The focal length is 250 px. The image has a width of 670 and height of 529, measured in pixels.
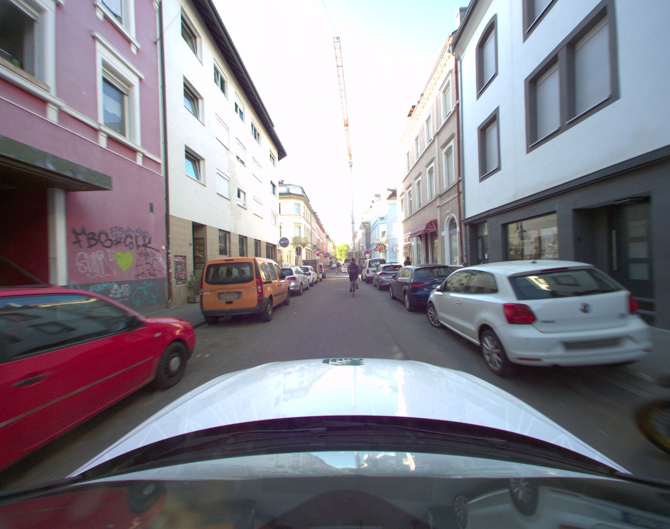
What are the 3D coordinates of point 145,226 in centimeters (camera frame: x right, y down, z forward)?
(-607, -111, 784)

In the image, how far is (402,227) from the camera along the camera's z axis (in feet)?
77.8

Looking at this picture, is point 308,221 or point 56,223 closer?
point 56,223

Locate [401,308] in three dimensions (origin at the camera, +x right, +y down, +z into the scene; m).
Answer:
(2.06, 1.50, 8.35)

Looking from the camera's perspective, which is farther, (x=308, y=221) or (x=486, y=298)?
(x=308, y=221)

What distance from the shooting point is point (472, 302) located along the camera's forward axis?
394cm

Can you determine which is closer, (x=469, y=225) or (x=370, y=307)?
(x=370, y=307)

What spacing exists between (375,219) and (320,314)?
121ft

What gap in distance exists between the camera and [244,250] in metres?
16.4

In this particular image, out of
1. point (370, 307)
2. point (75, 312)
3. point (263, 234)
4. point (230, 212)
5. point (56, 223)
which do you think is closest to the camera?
point (75, 312)

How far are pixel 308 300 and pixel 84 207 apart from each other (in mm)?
7371

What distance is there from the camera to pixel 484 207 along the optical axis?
9949 mm

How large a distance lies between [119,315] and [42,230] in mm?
5073

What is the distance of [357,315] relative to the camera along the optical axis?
7.41m

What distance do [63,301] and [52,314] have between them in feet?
0.44

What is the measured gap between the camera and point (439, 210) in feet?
47.3

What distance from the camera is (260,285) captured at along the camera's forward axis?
6.52 m

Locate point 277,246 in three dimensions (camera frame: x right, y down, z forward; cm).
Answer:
(-588, -154, 2359)

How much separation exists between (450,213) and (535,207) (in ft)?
19.4

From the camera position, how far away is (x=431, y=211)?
15960mm

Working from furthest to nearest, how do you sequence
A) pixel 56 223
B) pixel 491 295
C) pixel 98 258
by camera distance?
pixel 98 258 > pixel 56 223 > pixel 491 295

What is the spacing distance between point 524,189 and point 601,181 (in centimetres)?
242

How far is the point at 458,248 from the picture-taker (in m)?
12.4
